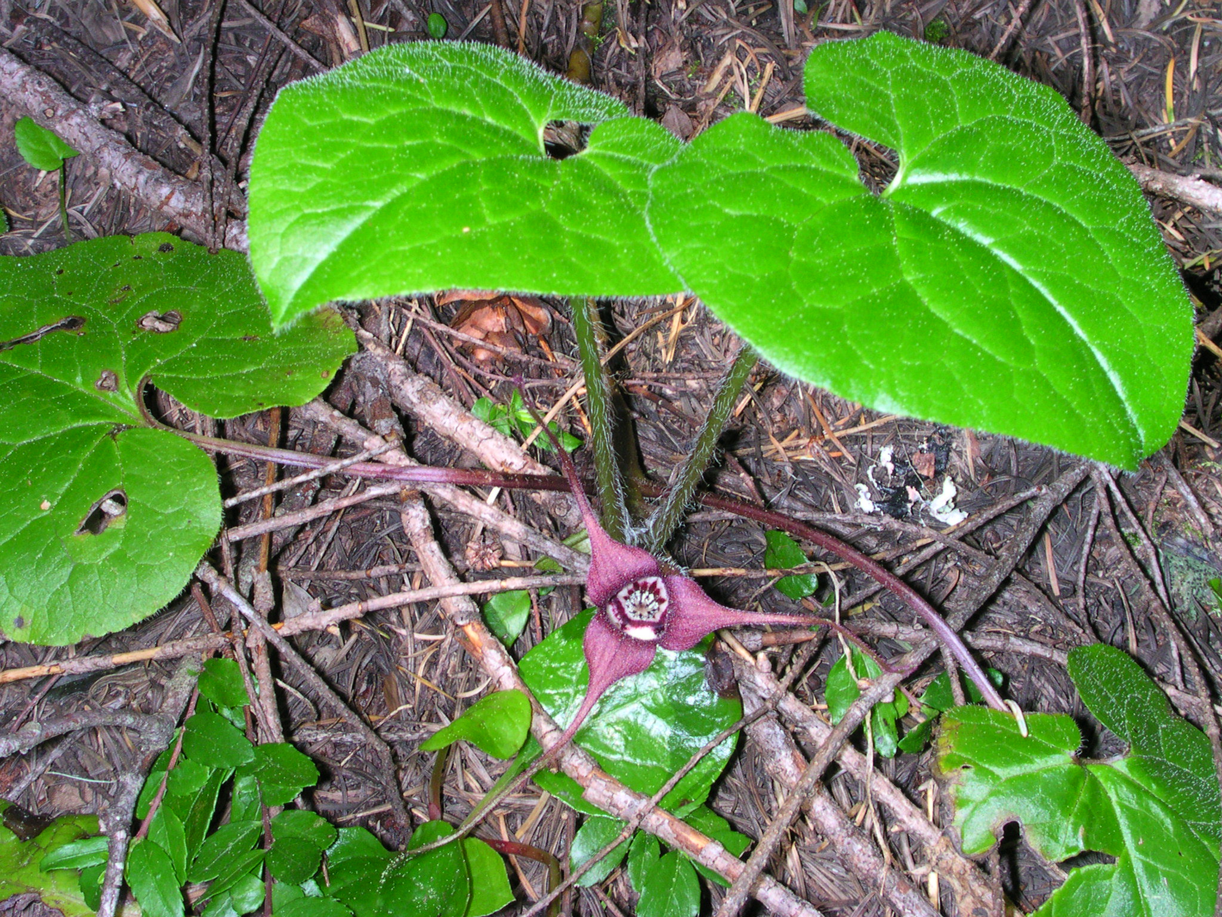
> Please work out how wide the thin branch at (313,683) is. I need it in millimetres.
2 millimeters
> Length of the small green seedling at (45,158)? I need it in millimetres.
23 millimeters
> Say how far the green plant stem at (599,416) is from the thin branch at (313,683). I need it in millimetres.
63 millimeters
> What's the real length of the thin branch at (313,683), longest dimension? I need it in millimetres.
52 millimeters
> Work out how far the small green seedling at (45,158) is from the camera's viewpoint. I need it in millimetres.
163 millimeters
